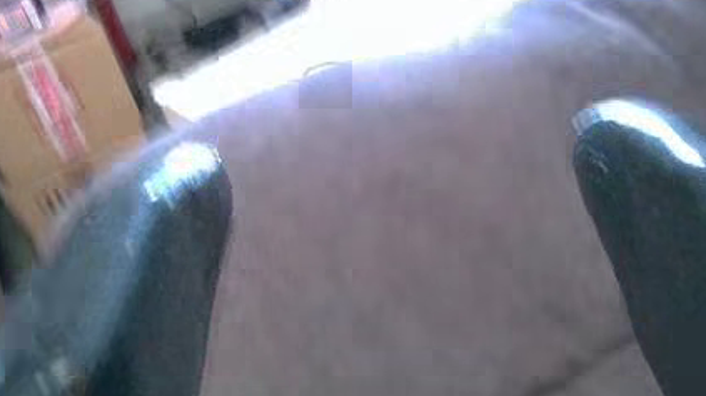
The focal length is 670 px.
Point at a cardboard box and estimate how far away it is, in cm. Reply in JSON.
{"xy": [57, 106], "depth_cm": 101.5}
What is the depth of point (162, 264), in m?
0.071
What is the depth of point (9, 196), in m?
1.038
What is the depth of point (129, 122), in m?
1.085
